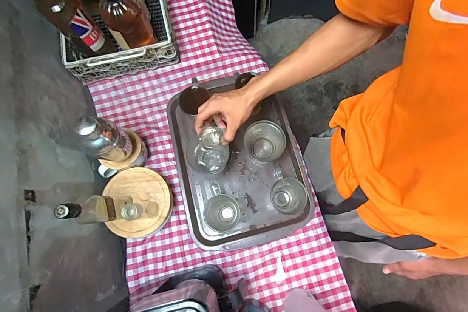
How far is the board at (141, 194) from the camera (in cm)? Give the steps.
Opposite edges: (137, 167), (137, 239)
True size ≈ 16.5 cm
Size in pixels = 239 − 167 = 72 px
Focal length ≈ 240 px
Depth = focal length × true size ÷ size in pixels = 240 × 16.5 ÷ 72 = 55.0 cm
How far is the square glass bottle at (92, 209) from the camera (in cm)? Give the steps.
Opposite edges: (53, 214), (141, 208)
True size ≈ 16.7 cm
Size in pixels = √((141 − 53)² + (214 − 208)²) = 88 px
Depth = focal length × true size ÷ size in pixels = 240 × 16.7 ÷ 88 = 45.5 cm
